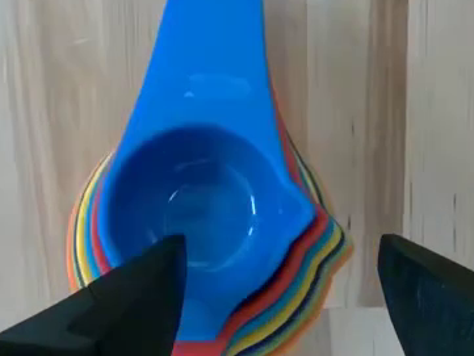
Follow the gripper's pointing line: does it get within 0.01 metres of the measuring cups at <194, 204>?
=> No.
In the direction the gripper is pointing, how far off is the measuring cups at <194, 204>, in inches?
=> 0.7 inches.
